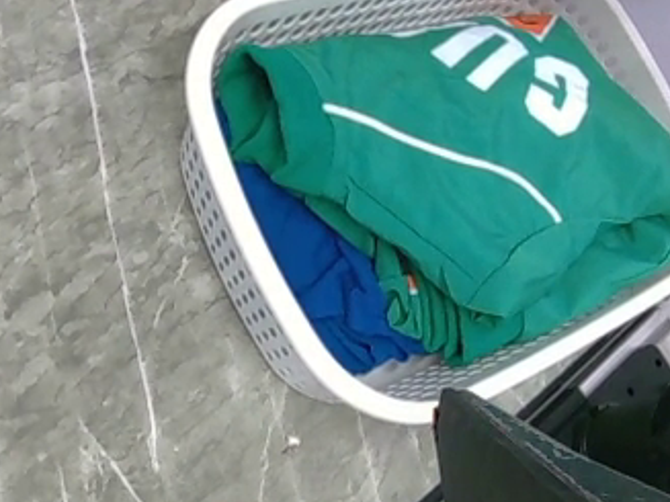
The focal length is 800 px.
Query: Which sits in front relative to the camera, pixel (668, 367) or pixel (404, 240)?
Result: That would be pixel (404, 240).
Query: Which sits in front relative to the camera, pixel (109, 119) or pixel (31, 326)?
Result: That would be pixel (31, 326).
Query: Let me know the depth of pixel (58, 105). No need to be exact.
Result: Looks like 17 inches.
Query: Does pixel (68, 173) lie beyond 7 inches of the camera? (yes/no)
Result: yes
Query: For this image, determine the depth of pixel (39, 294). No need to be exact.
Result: Its depth is about 16 inches.
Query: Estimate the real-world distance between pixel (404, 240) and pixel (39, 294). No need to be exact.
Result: The distance is about 7 inches.
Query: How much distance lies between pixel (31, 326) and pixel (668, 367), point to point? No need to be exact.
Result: approx 18 inches
